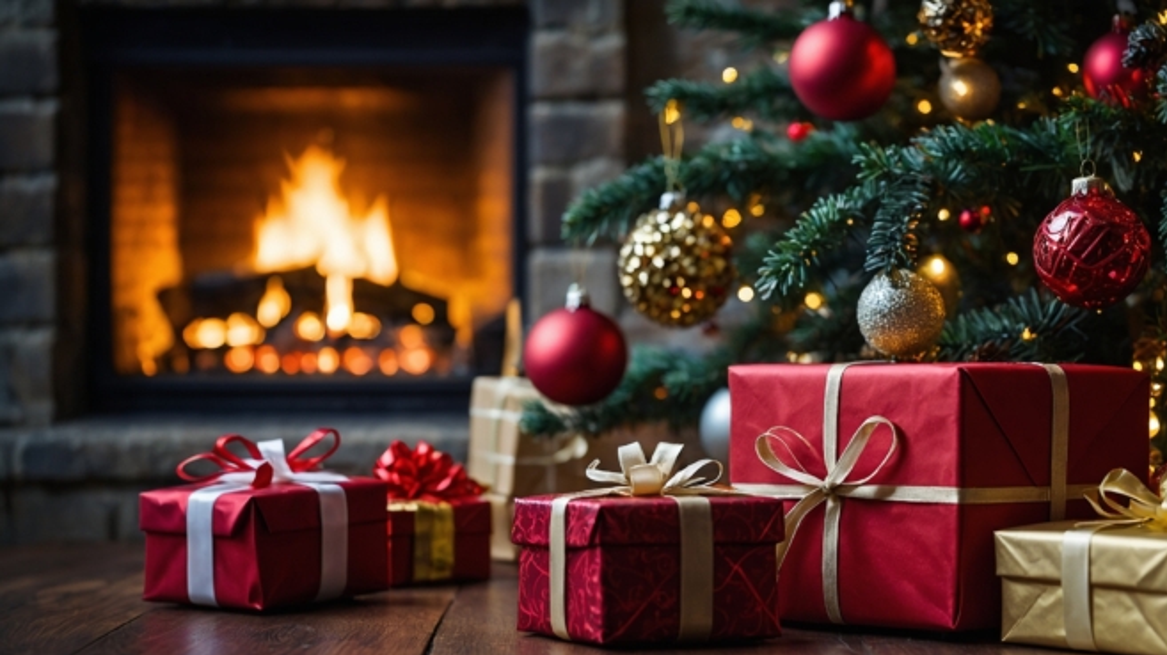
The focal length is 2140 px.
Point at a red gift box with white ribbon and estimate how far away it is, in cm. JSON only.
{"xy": [265, 529], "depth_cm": 139.3}
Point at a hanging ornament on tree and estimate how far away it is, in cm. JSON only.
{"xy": [675, 251], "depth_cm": 165.7}
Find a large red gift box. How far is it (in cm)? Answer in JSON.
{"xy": [926, 474], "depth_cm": 131.3}
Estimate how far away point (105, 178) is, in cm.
210.5
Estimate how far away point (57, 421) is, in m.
2.053
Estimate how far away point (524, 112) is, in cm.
210.0
